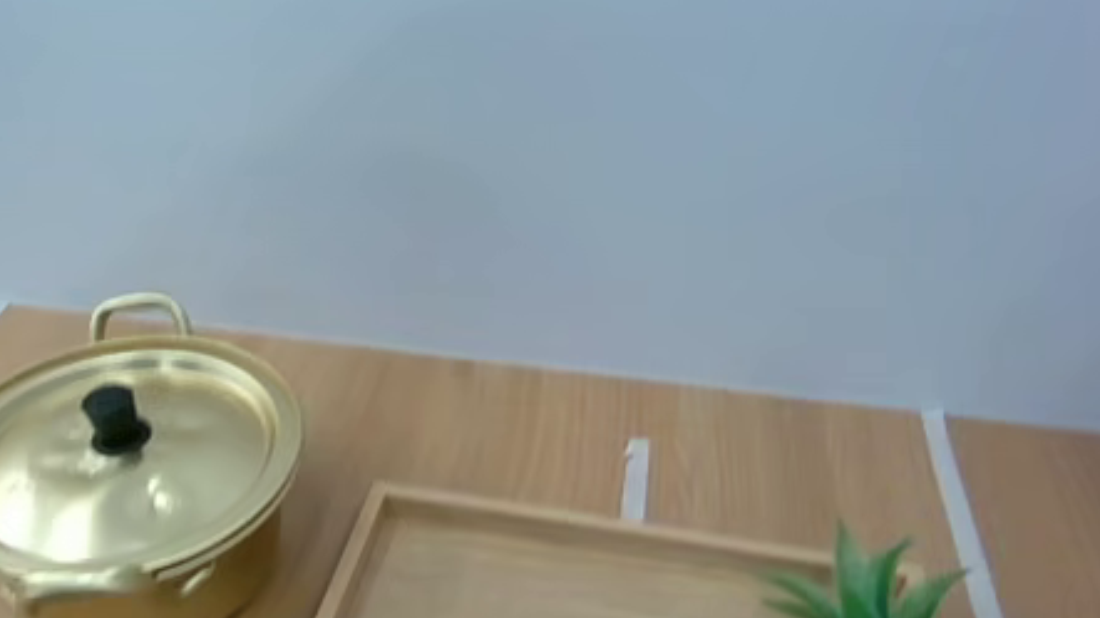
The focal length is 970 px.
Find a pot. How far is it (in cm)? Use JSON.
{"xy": [115, 485], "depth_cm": 42.0}
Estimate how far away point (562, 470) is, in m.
0.53
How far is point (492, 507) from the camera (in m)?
0.47
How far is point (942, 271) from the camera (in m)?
0.51
